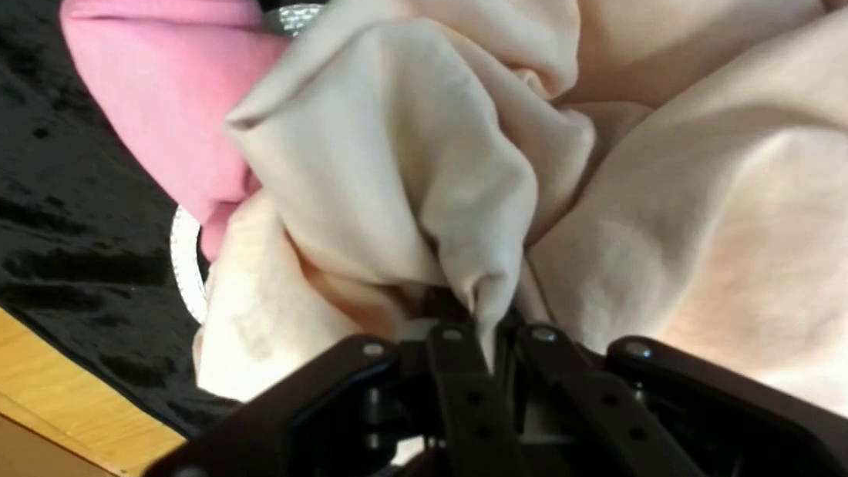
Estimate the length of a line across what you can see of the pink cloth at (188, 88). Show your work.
True size ~ 6.6 cm
Edges: (121, 138), (266, 33)
Size in pixels = sqrt((266 - 121)**2 + (138 - 33)**2) = 179 px
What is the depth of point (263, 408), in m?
0.101
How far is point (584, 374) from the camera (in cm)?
10.5
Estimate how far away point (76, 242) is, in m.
0.323
